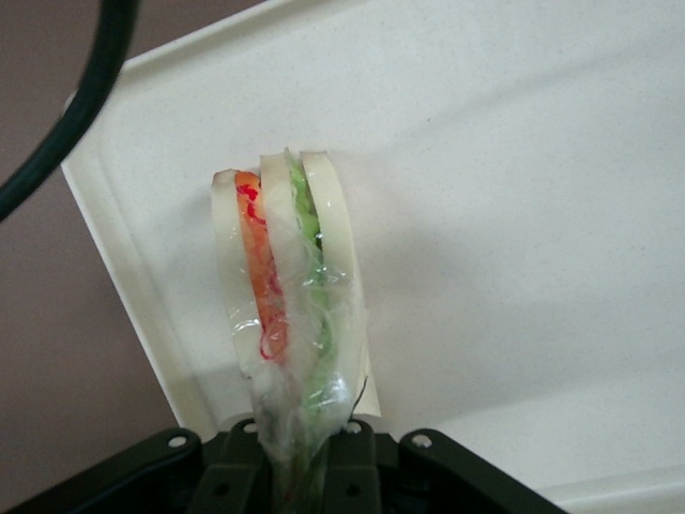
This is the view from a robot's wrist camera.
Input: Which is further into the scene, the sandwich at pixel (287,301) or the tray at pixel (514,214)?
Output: Probably the tray.
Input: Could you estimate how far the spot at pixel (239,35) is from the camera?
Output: It's 170 mm away.
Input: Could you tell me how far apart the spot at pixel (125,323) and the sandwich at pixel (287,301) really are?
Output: It comes to 121 mm.
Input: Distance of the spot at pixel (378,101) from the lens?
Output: About 170 mm from the camera.
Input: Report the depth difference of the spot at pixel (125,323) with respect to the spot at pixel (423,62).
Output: 47 mm more distance.
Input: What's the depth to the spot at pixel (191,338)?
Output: Depth: 205 mm.
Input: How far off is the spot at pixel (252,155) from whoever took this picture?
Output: Roughly 181 mm from the viewpoint.
